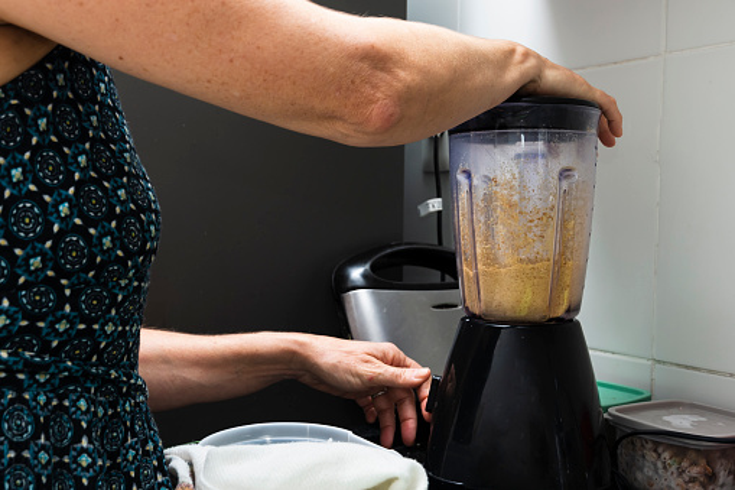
[request] Please estimate how far the blender pitcher at (524, 208) lies from the blender jar lid at (536, 116).
[reply] 3.4 inches.
[request] Along the viewing direction, how far away is pixel (2, 390)?
[reply] 32.3 inches.
[request] Where along the depth axis is the blender pitcher at (524, 208), counting from the camera?
[reply] 41.3 inches.
[request] Work out how far the blender jar lid at (536, 116) is from the camera's viewpoint.
[reply] 40.2 inches.
[request] Depth-wise, pixel (493, 195) or pixel (643, 210): which comes first?
[reply] Pixel (493, 195).
